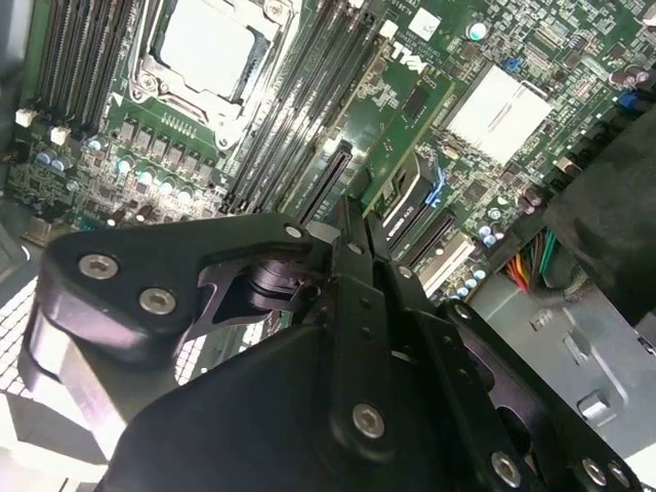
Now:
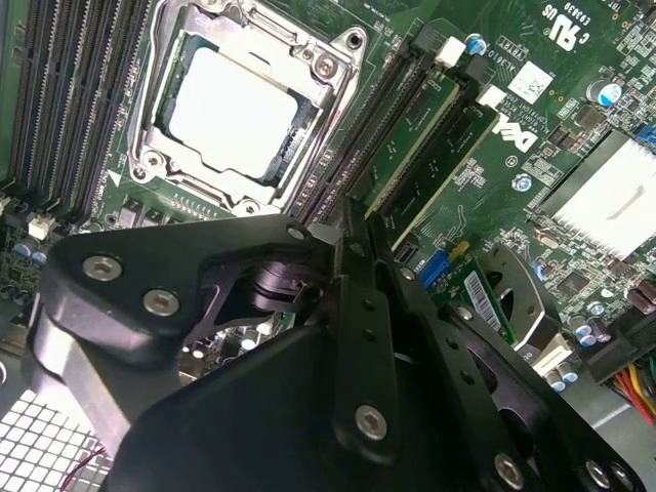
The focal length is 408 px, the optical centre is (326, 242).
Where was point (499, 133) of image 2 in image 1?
[405, 64]
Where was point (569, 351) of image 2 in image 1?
[473, 246]
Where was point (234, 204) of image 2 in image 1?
[209, 119]
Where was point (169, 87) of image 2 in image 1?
[160, 24]
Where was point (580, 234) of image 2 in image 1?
[474, 147]
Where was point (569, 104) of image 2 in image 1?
[454, 41]
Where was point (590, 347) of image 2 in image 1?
[492, 246]
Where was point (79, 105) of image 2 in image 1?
[92, 38]
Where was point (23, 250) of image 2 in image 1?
[43, 159]
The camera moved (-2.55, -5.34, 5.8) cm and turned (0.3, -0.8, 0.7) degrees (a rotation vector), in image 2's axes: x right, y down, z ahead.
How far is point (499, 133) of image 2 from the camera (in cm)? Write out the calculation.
Same point in image 1: (405, 64)
Lens distortion: small
Corrected for the turn = (405, 64) rotated by (-0.3, 0.8, -0.7) degrees = (409, 65)
Shift in x = 409 - 499 = -90 px
Pixels from centre = 409 - 326 = 83 px
Depth = (focal length · move right - pixels from centre · move ahead) / shift = (408 · (-2.55) - 83 · 5.8) / (-90) = (-1040.4 - 481.4) / (-90) = -1521.8 / (-90) = 16.9 cm
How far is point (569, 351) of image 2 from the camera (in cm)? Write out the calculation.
Same point in image 1: (473, 246)
Lens distortion: small
Corrected for the turn = (473, 246) rotated by (-0.3, 0.8, -0.7) degrees = (480, 246)
Shift in y = 246 - 351 = -105 px
Pixels from centre = 246 - 242 = 4 px
Depth = (focal length · move down - pixels from centre · move ahead) / shift = (408 · (-5.34) - 4 · 5.8) / (-105) = (-2178.72 - 23.2) / (-105) = -2201.92 / (-105) = 21.0 cm
